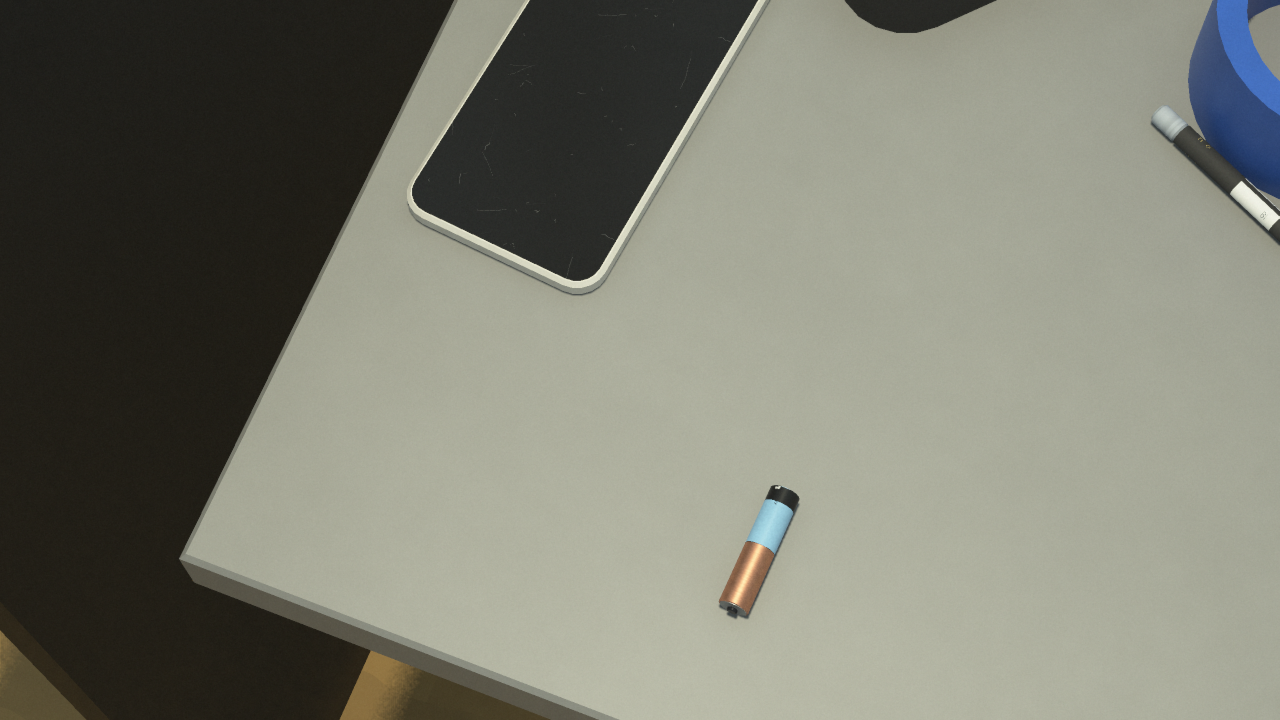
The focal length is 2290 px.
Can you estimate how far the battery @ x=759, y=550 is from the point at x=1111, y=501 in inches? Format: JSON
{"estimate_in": 4.7}
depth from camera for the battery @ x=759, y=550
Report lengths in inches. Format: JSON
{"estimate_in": 29.5}
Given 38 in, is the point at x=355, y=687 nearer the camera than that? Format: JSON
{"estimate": false}
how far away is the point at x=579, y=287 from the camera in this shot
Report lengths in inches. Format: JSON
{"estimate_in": 31.1}
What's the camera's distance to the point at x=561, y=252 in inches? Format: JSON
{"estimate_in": 31.3}
